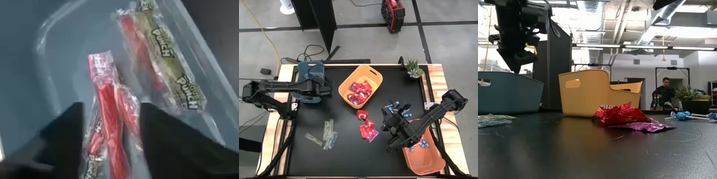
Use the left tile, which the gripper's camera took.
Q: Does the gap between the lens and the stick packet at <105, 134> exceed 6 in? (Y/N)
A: Y
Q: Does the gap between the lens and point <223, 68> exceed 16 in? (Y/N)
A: N
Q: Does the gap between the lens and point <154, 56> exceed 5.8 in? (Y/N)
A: Y
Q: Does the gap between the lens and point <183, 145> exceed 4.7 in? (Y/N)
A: N
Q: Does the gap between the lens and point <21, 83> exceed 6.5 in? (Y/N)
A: Y
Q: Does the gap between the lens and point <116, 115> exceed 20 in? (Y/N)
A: N
